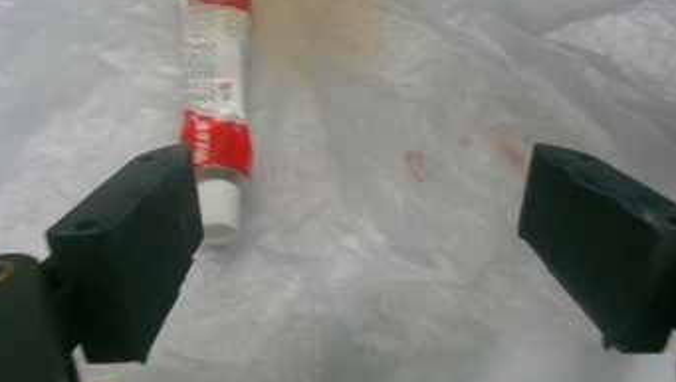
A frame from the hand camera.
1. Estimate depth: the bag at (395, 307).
13.7 cm
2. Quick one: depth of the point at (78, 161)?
14.9 cm
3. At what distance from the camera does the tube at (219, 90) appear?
15.9 cm
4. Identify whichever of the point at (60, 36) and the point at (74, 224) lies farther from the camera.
The point at (60, 36)
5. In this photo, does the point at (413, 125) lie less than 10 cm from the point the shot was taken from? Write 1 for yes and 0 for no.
0
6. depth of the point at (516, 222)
16.2 cm
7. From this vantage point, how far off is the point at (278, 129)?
16.9 cm
